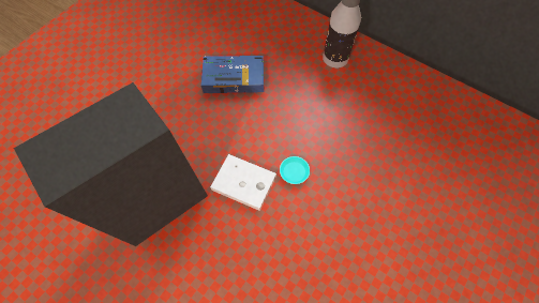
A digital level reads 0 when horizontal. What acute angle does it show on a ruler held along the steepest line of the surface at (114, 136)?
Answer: 0°
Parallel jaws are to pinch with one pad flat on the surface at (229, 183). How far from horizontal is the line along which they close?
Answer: 90°
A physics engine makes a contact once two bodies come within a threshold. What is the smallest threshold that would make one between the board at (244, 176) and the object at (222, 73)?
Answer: 13.6 cm
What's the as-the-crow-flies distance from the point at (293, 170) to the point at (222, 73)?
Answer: 22.9 cm
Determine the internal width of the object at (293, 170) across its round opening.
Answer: 4.7 cm
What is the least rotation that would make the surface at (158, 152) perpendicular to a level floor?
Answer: 0°
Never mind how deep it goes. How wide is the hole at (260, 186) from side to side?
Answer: 1.4 cm
